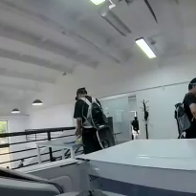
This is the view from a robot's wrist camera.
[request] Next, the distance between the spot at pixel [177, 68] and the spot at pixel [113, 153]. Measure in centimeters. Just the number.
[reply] 498.1
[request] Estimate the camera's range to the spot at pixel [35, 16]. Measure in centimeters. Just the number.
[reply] 275.7
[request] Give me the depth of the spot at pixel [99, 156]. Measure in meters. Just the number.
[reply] 0.278
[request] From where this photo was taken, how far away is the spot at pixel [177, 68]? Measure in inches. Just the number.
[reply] 174.3
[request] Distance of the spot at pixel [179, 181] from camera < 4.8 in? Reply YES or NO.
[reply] NO
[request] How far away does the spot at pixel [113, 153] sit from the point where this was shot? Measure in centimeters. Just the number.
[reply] 29.4
